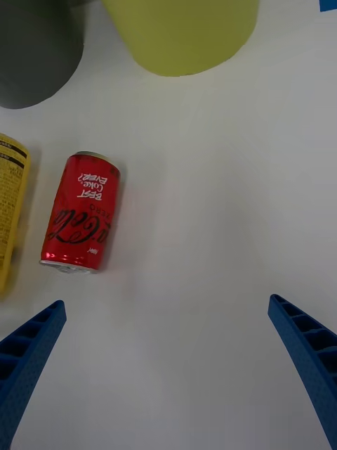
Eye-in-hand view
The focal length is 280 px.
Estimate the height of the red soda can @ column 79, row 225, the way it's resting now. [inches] Around 2.1 inches.
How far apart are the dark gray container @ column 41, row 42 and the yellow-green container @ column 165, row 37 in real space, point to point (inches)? Around 5.9 inches.
